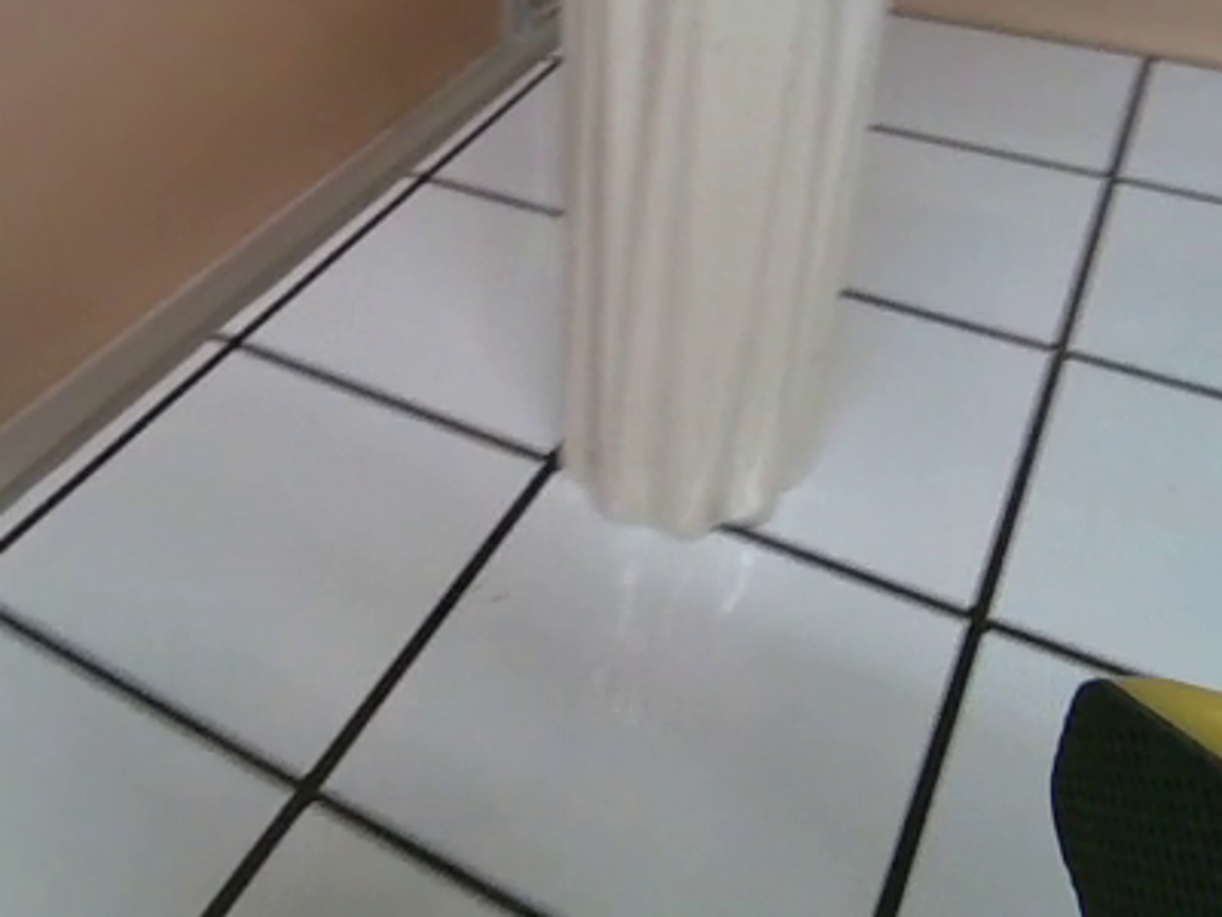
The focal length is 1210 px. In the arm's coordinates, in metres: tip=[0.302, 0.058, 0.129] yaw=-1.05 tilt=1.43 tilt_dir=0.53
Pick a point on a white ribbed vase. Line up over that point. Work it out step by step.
White ribbed vase: pixel (725, 44)
Spot straight below the gripper: below the picture
Gap right in the picture ≈ 0.042 m
Gap up in the picture ≈ 0.132 m
Picture right, in the arm's axes = (cos(yaw), sin(yaw)) = (cos(-1.05), sin(-1.05)) = (0.498, -0.867)
Picture up, in the arm's axes = (-sin(yaw), cos(yaw)) = (0.867, 0.498)
Move = gap right × picture right + gap up × picture up = 0.042 × (0.498, -0.867) + 0.132 × (0.867, 0.498) = (0.135, 0.029) m
Goal = tip + move = (0.302, 0.058) + (0.135, 0.029) = (0.437, 0.087) m
Length of the move = √(0.135² + 0.029²) = 0.138 m
Lined up before the move (within 0.02 m)? 0.138 ≥ 0.02, so no
